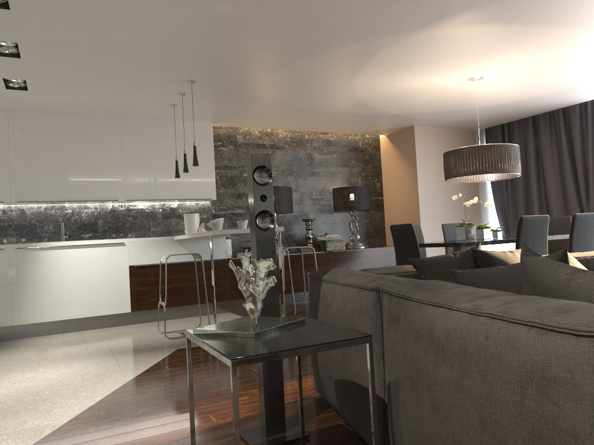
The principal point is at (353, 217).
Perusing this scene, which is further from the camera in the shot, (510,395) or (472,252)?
(472,252)

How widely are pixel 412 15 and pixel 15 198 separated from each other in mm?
4779

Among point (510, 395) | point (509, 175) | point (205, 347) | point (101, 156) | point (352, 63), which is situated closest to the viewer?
point (510, 395)

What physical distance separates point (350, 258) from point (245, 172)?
1.95 metres

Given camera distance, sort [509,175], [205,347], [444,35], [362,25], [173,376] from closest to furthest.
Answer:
[205,347]
[173,376]
[362,25]
[444,35]
[509,175]

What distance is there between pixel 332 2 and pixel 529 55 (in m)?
2.26

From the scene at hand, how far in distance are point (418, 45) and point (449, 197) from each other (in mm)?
3903

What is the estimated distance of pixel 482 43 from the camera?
447 cm

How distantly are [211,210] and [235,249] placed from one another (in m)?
0.65

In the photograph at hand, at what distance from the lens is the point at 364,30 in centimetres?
405

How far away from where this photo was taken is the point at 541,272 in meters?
1.50

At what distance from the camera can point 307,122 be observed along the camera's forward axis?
23.4 feet

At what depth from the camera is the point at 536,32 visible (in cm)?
429

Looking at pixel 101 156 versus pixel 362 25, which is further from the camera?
pixel 101 156

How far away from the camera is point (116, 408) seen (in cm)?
282

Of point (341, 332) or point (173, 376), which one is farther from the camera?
point (173, 376)

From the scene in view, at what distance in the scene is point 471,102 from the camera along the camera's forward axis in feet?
21.4

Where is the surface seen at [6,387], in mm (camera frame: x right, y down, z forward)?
(-2317, 1137, 3411)

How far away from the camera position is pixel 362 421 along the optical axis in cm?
205

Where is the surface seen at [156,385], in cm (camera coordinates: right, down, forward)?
(-125, 107, 325)

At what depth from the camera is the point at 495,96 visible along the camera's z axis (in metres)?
6.31

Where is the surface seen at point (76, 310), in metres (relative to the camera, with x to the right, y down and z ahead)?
(-3.04, 1.02, 5.61)

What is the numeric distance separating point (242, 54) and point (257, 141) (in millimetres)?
3137
